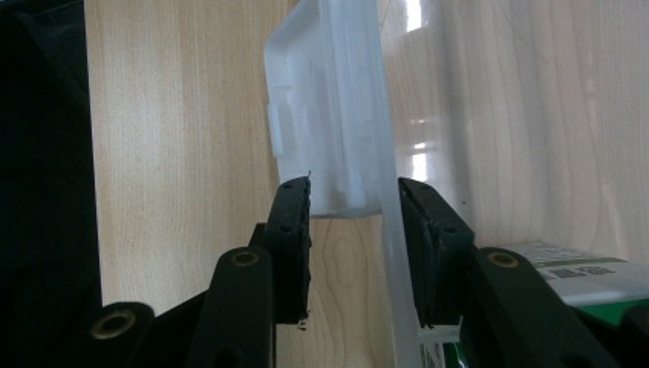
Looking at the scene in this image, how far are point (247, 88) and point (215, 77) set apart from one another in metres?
0.019

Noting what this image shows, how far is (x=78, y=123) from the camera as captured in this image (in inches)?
9.23

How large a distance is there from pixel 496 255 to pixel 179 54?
7.07 inches

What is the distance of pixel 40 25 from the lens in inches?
10.10

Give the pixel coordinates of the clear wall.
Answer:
[394,253]

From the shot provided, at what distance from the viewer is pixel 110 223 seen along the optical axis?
7.00 inches

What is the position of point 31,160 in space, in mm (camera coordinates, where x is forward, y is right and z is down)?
(210, -186, -15)

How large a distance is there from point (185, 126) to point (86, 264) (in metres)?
0.126

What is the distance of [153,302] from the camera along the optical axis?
176 millimetres

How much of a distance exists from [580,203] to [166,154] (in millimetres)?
217

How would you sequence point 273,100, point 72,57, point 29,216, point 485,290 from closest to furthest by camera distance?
1. point 485,290
2. point 273,100
3. point 29,216
4. point 72,57

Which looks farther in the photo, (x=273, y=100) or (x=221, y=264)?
(x=273, y=100)

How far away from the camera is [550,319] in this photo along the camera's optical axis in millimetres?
53

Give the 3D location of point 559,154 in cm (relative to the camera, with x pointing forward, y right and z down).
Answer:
(16.9, 12.1, -1.5)

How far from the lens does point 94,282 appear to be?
0.736 feet

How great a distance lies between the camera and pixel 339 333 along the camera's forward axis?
17.2 cm

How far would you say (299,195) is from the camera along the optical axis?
9.3 centimetres

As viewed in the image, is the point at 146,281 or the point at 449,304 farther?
the point at 146,281
